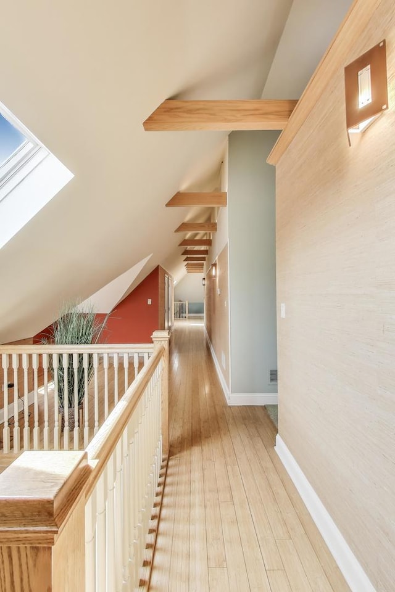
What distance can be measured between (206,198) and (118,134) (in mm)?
1993

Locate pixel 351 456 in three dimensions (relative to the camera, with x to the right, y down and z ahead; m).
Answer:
(0.68, 0.71, 1.33)

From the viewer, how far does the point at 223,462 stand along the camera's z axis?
235 centimetres

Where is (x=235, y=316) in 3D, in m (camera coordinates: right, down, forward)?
(0.45, 0.24, 3.57)

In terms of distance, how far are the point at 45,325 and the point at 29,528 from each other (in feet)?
13.8

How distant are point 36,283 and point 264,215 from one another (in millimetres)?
2556

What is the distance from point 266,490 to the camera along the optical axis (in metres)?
2.02

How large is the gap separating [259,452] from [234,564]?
106 cm

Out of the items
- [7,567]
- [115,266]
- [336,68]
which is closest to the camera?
[7,567]

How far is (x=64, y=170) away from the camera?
2.04 meters

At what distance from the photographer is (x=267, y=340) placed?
3547 millimetres

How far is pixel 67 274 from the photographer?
3.28 m

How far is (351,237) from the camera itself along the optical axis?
1.33m

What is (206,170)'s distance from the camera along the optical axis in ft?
14.3

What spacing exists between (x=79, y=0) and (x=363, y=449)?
2179 millimetres

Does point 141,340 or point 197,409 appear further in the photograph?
point 141,340

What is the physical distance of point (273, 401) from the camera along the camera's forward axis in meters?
3.53

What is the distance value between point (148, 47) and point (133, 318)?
5282 mm

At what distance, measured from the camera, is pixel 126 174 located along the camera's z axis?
8.29 ft

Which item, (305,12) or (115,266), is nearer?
(305,12)

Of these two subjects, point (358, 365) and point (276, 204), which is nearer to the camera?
point (358, 365)

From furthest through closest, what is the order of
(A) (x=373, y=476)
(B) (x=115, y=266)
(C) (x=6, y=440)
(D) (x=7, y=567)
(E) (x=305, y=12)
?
(B) (x=115, y=266)
(C) (x=6, y=440)
(E) (x=305, y=12)
(A) (x=373, y=476)
(D) (x=7, y=567)

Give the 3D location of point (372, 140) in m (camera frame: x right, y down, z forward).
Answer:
(0.67, -0.60, 1.16)
